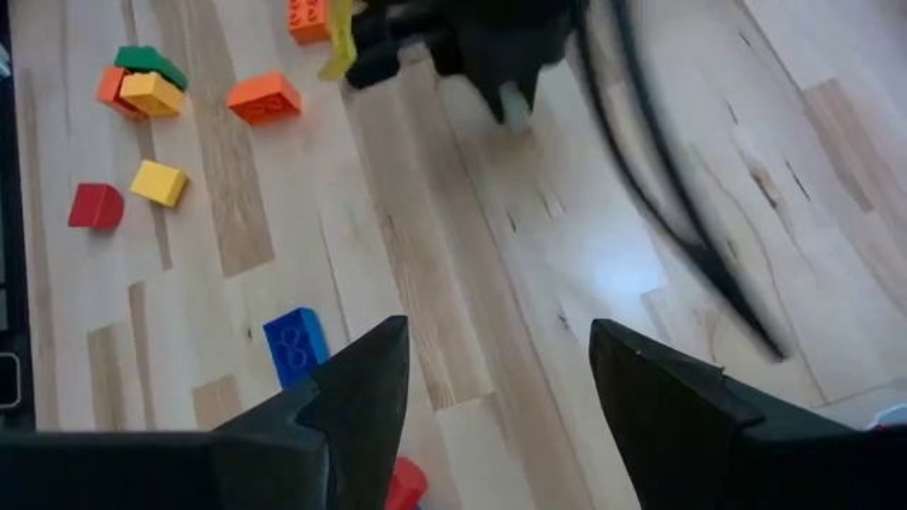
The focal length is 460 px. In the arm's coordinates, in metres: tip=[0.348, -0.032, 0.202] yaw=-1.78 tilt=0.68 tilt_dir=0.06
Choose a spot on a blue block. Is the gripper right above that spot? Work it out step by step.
Blue block: pixel (294, 333)
Going straight down, the gripper lands at: (540, 373)
Error right in the picture ≈ -0.169 m
Error up in the picture ≈ 0.026 m
Picture right, in the arm's axes = (cos(yaw), sin(yaw)) = (cos(-1.78), sin(-1.78)) = (-0.208, -0.978)
Picture up, in the arm's axes = (-sin(yaw), cos(yaw)) = (0.978, -0.208)
Move = error right * picture right + error up * picture up = -0.169 * (-0.208, -0.978) + 0.026 * (0.978, -0.208) = (0.061, 0.160) m
Goal = tip + move = (0.348, -0.032) + (0.061, 0.160) = (0.409, 0.128) m
Length of the move = sqrt(0.061^2 + 0.160^2) = 0.171 m
Lined up (within 0.02 m)? 0.171 >= 0.02, so no
